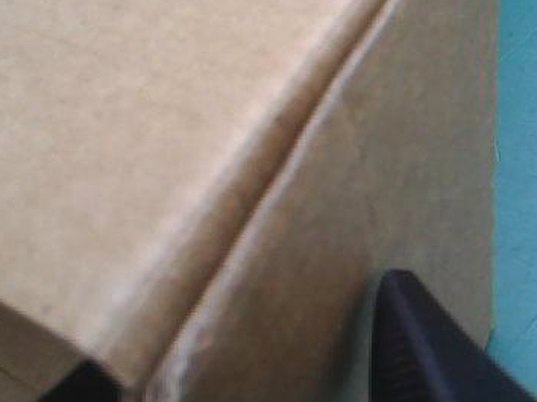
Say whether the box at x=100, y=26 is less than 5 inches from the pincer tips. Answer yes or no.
Yes.
